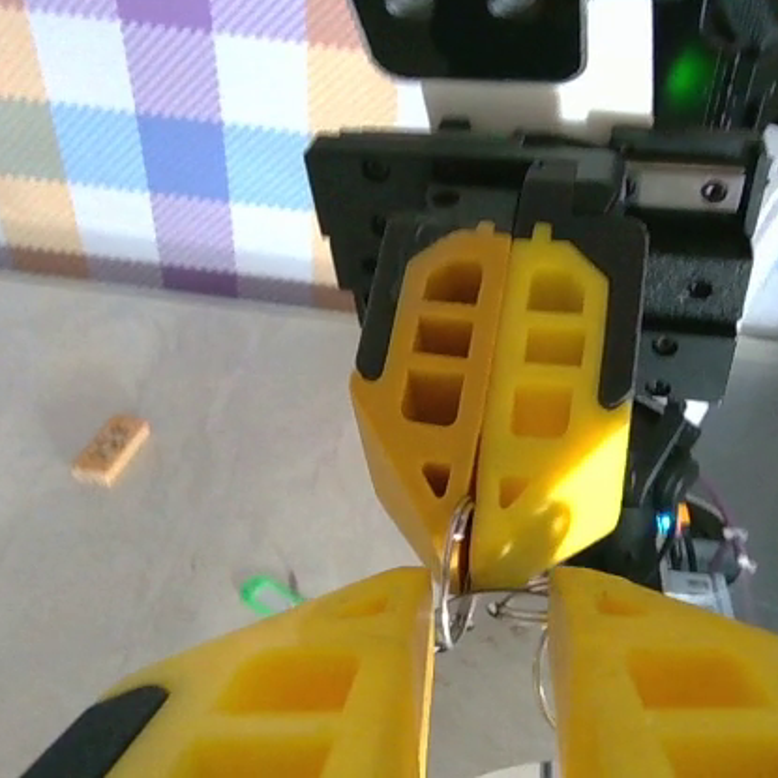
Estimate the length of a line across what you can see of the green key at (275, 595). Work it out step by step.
Actual size: about 4.0 cm
Edge pixels: (240, 595), (300, 595)
Size in pixels = 300 - 240 = 60 px
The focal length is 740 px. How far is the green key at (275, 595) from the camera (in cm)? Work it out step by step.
Depth = focal length * actual size / size in pixels = 740 * 4.0 / 60 = 49.3 cm
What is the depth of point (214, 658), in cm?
6.9
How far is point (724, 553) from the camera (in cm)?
56.7
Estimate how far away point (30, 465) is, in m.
0.569
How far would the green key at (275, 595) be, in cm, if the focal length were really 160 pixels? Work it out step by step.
Depth = focal length * actual size / size in pixels = 160 * 4.0 / 60 = 10.7 cm
